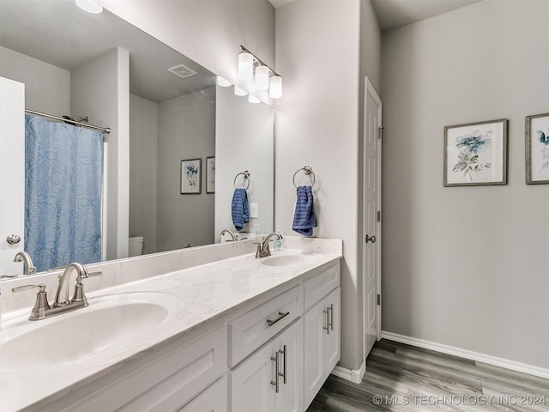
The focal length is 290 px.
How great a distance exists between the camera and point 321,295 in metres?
1.66

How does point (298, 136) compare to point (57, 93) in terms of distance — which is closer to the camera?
point (57, 93)

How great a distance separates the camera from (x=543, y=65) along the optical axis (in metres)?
1.99

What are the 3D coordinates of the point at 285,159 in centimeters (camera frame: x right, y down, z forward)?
(8, -36, 223)

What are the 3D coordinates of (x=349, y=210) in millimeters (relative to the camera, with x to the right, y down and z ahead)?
(510, 32, 1943)

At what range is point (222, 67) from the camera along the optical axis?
5.83 feet

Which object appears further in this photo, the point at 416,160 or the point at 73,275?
the point at 416,160

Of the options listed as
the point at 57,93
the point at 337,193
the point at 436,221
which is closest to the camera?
the point at 57,93

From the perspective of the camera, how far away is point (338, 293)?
192cm

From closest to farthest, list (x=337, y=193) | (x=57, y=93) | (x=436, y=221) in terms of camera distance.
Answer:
(x=57, y=93) < (x=337, y=193) < (x=436, y=221)

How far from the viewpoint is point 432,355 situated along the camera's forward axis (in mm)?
2254

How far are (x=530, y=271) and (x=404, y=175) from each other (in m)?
1.10

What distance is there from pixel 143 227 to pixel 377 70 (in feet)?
7.23

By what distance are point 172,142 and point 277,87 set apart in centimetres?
101

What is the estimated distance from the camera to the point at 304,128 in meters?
2.14

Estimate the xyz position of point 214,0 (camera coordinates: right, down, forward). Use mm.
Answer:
(-354, -1202, 1674)

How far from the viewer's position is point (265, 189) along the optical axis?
2186mm

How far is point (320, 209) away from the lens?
6.75 feet

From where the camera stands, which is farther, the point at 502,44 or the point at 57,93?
the point at 502,44

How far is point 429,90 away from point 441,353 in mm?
2147

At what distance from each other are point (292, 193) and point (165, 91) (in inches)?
44.2

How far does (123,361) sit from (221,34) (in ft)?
5.88

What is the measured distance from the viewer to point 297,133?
2.18 meters
